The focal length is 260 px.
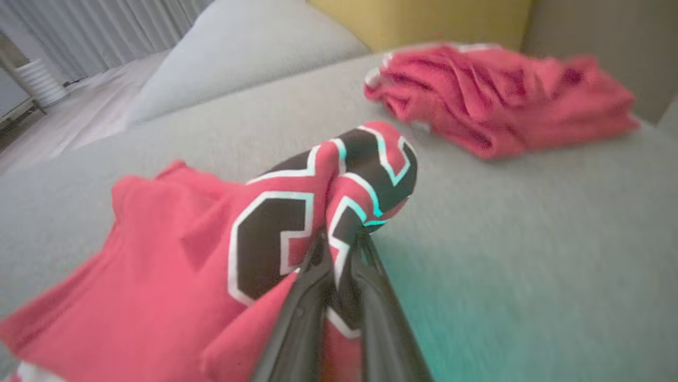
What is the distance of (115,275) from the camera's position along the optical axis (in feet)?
0.456

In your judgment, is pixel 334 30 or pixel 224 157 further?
pixel 334 30

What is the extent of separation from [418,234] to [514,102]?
0.106m

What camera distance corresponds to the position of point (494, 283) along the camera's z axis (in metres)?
0.130

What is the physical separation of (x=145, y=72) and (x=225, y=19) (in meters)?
1.932

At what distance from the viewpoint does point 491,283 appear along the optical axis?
0.428 feet

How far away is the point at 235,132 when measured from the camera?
0.264 metres

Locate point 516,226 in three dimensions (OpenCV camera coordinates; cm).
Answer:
(10.2, 0.8, 14.8)

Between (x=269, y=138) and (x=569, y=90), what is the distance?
0.236m

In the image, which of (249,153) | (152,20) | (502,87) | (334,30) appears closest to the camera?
(502,87)

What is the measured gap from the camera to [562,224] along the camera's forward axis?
0.473 ft

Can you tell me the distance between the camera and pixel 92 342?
116 mm

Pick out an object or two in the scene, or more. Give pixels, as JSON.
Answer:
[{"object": "numeral fabric", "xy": [339, 185]}]

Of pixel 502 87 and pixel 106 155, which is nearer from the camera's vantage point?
pixel 502 87

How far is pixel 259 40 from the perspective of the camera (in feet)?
1.975

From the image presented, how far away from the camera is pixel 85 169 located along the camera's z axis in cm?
27.4

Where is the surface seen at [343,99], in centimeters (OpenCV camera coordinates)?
(0.4, -11.9, 27.5)
